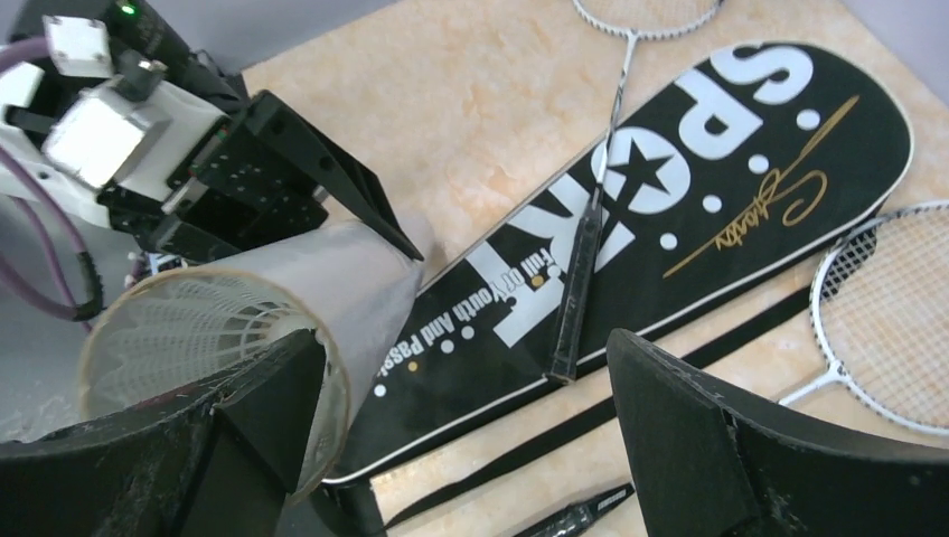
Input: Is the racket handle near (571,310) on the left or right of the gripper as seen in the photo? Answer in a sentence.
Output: In this image, the racket handle near (571,310) sits on the gripper's right.
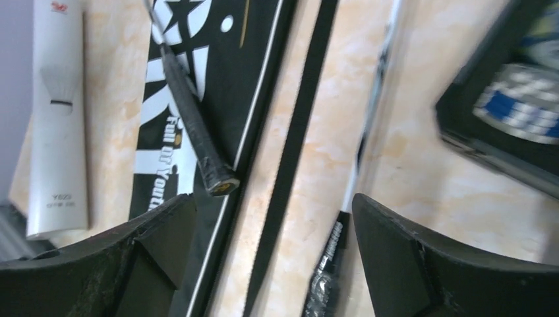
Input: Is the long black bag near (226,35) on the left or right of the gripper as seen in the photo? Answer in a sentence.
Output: In this image, the long black bag near (226,35) sits on the gripper's left.
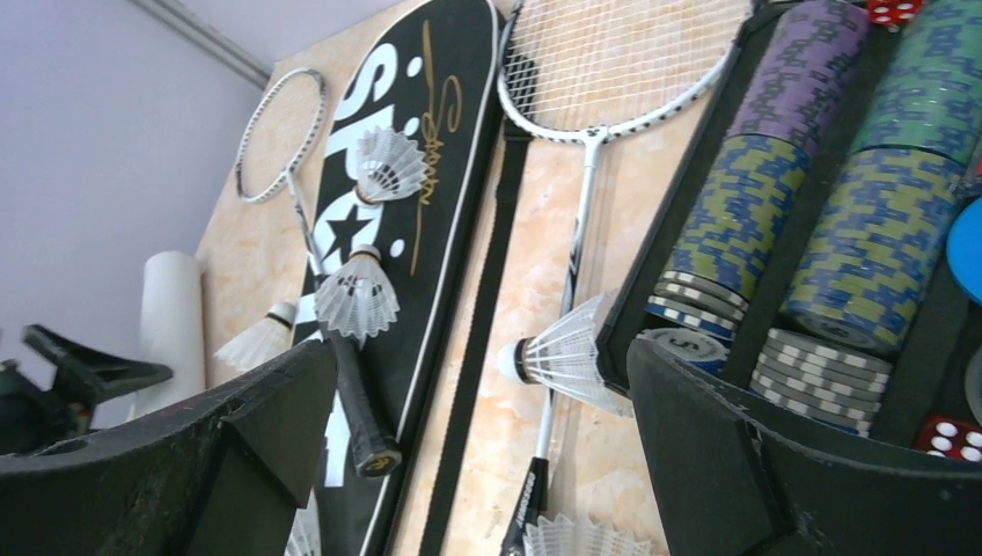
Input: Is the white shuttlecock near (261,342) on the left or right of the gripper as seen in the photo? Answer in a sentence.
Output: In this image, the white shuttlecock near (261,342) sits on the gripper's left.
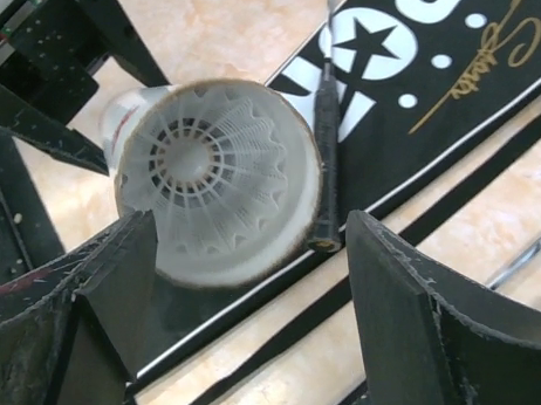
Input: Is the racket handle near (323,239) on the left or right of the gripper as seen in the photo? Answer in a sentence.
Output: In this image, the racket handle near (323,239) sits on the gripper's right.
